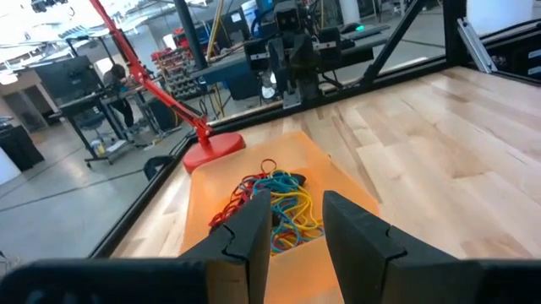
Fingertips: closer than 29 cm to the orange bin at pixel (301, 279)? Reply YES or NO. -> YES
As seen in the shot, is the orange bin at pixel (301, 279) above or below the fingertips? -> below
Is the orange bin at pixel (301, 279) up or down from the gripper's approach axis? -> down
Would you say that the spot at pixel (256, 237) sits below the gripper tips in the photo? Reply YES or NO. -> YES
